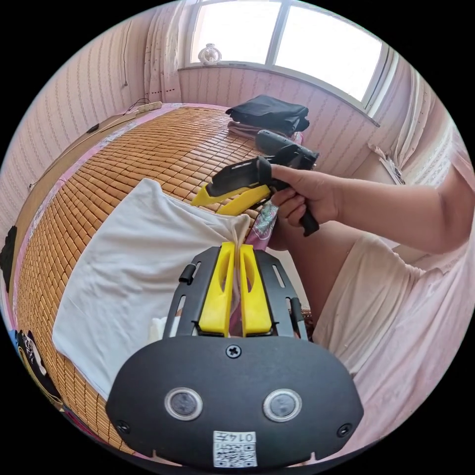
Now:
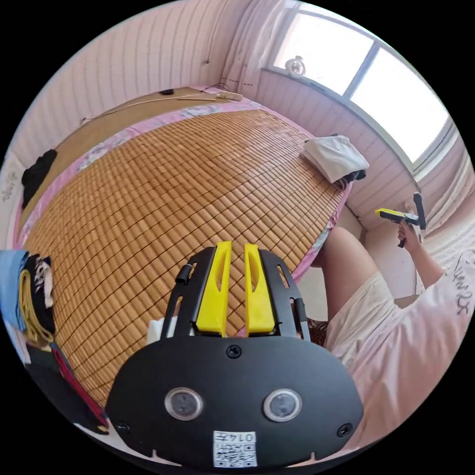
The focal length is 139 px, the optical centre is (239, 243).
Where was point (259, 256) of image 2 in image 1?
moved
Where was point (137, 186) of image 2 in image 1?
[58, 240]
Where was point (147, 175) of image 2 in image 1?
[64, 224]
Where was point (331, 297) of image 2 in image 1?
[314, 291]
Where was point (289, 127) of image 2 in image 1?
[212, 111]
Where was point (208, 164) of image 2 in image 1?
[112, 184]
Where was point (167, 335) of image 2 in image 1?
on the gripper
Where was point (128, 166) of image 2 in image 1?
[53, 223]
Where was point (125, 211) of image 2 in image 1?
[53, 270]
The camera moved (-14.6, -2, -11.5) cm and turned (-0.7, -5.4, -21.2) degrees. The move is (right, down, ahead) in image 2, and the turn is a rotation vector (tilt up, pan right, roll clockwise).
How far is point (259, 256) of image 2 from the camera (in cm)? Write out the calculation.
Same point in image 1: it moved, so can't triangulate
Estimated depth ≈ 10.6 cm
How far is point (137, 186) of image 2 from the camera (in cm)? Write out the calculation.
Same point in image 1: (58, 240)
Lens distortion: too large to triangulate
Estimated depth ≈ 33.5 cm
